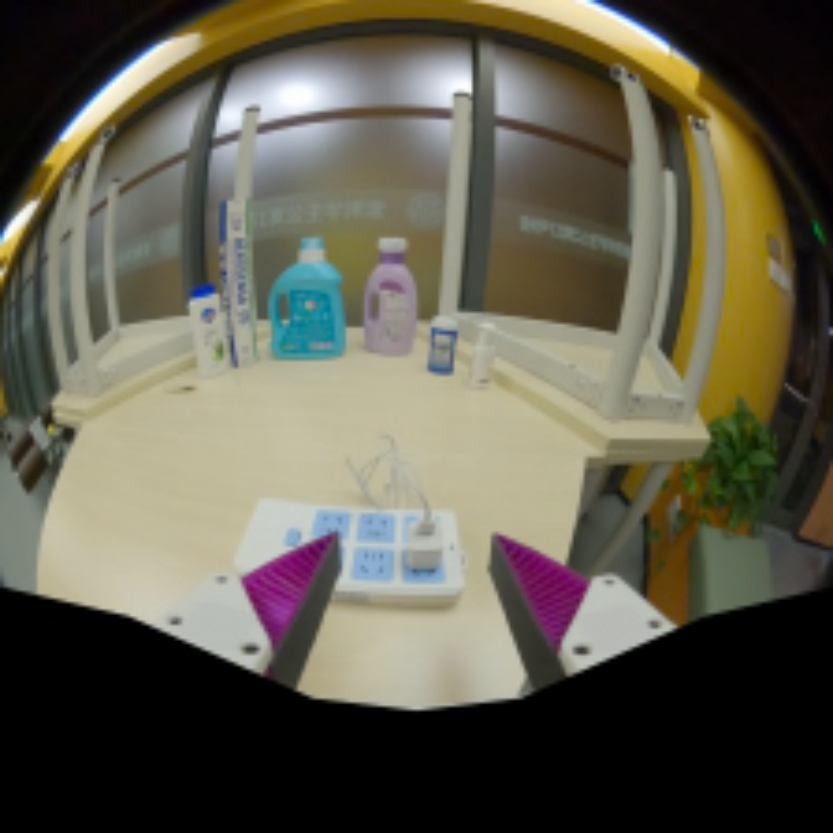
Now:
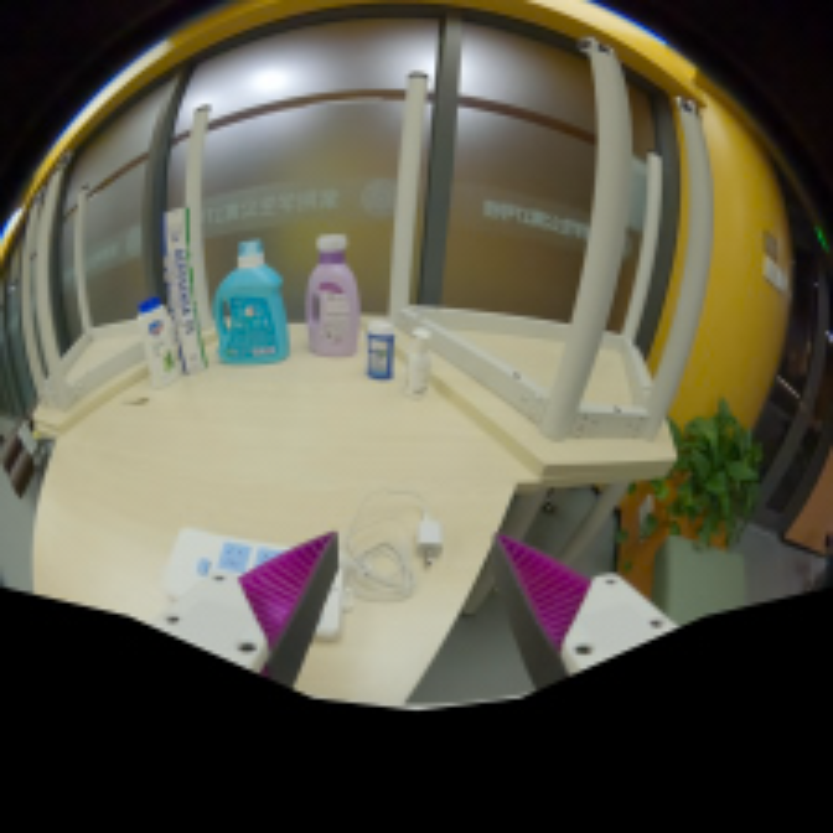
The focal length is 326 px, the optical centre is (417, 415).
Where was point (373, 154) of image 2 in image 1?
[417, 168]
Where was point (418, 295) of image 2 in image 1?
[462, 305]
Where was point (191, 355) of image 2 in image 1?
[243, 346]
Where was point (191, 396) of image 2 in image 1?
[246, 385]
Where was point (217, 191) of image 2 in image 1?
[260, 195]
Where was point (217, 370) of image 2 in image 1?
[269, 363]
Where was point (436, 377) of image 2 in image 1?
[496, 370]
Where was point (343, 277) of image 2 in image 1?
[404, 276]
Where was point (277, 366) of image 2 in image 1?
[333, 362]
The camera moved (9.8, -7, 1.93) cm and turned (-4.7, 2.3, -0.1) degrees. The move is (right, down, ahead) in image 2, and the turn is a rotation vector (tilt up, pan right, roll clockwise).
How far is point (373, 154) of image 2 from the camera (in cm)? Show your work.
Match in image 1: (417, 168)
Lens distortion: too large to triangulate
Estimated depth ~ 71.1 cm
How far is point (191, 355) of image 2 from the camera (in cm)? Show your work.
Match in image 1: (243, 346)
Lens distortion: too large to triangulate
Estimated depth ~ 60.4 cm
